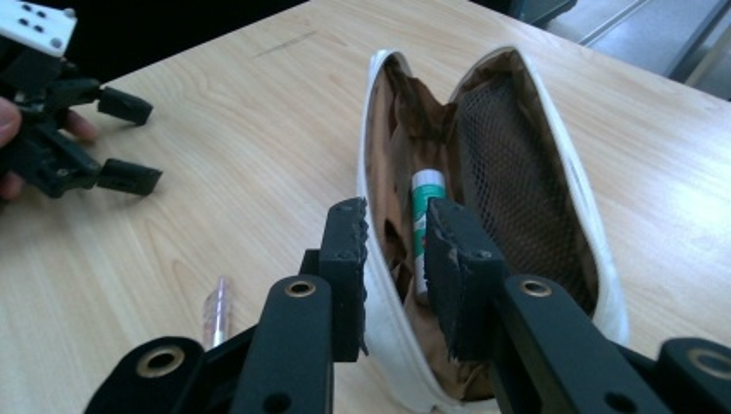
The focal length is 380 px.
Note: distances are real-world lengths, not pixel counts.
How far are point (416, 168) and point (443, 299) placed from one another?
226 mm

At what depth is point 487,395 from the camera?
6.73 inches

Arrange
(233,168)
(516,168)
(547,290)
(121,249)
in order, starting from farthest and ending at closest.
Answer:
(233,168)
(121,249)
(516,168)
(547,290)

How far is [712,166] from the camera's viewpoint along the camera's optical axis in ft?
1.007

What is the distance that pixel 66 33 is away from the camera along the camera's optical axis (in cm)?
24.3

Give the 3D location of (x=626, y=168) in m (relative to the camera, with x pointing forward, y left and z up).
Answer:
(0.308, -0.218, 0.033)

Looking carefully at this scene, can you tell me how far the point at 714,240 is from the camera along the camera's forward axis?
263mm

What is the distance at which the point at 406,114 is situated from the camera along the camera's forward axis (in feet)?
0.994

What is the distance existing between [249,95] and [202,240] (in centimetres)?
17.6

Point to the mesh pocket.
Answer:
[509, 181]

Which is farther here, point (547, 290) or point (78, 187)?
point (78, 187)

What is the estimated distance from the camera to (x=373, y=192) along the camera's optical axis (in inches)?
6.54

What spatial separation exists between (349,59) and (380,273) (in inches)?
13.52

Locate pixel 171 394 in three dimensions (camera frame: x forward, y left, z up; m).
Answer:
(0.050, 0.026, -0.025)

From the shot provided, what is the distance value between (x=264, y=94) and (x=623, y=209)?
13.25 inches

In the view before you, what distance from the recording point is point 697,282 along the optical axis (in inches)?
9.60

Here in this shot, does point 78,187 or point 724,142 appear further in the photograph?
point 724,142

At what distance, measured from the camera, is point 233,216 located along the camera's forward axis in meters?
0.287

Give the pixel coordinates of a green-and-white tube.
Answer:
(423, 226)
